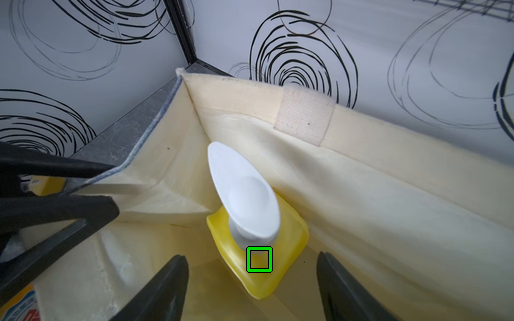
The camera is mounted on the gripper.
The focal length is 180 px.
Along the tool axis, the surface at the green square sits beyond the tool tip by 1 inch.
